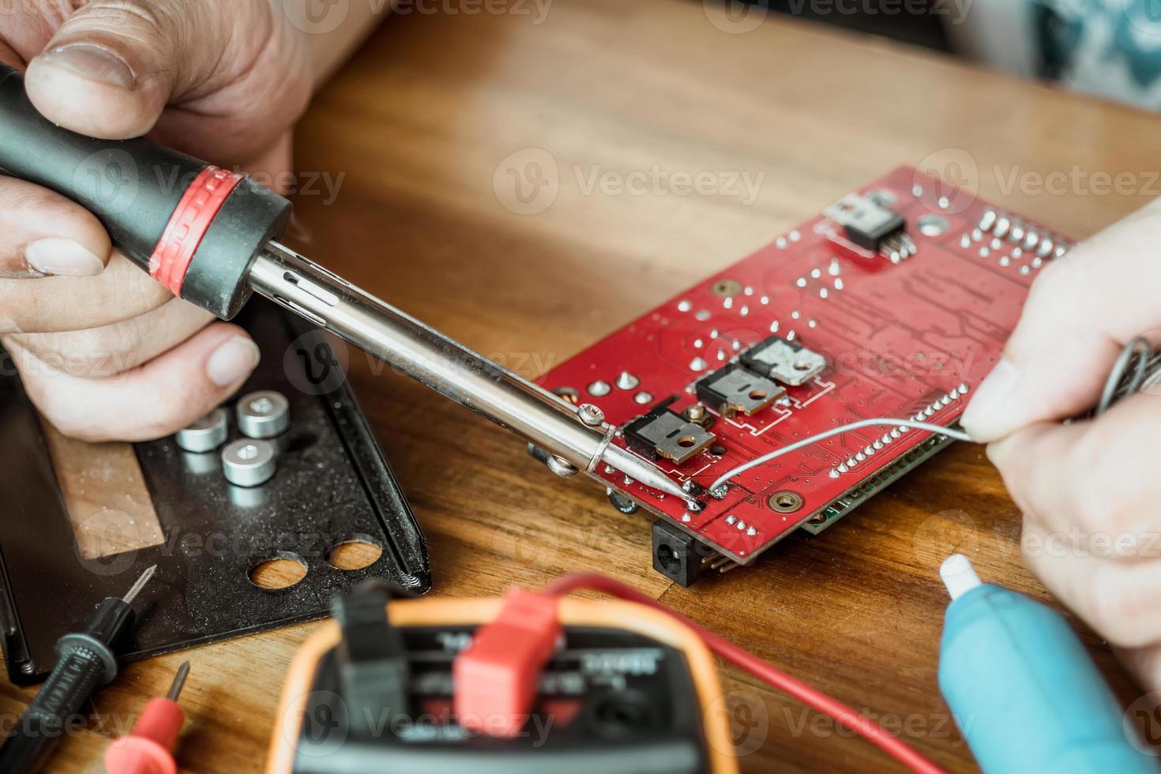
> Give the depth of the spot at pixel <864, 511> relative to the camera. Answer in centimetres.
35.7 cm
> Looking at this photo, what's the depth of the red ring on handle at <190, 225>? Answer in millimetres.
336 mm
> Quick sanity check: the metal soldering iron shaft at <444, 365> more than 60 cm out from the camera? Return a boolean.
False
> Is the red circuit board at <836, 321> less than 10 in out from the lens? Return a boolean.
False
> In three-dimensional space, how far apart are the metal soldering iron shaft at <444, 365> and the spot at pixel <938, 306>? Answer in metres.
0.120 m
